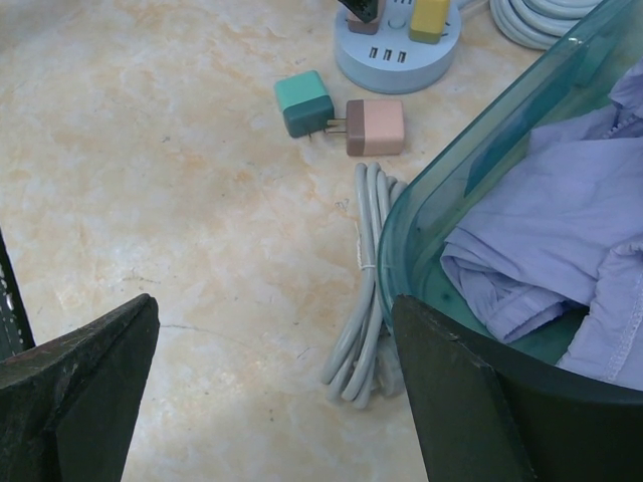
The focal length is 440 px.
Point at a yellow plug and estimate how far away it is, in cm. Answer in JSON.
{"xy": [429, 20], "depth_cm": 33.9}
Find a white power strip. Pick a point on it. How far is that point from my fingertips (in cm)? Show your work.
Where the fingertips would meet: at (278, 304), depth ≈ 14.9 cm
White power strip: at (391, 64), depth ≈ 35.9 cm
Forward = object depth - fingertip depth = 35.9 - 14.9 = 21.0 cm
Right of the fingertips ≈ 8.8 cm
Down from the fingertips ≈ -16.9 cm
Distance = √(forward² + right² + down²) = √(21.0² + 8.8² + (-16.9)²) = 28.4 cm
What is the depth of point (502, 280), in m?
0.293
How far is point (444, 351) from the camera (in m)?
0.103
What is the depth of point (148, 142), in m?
0.395
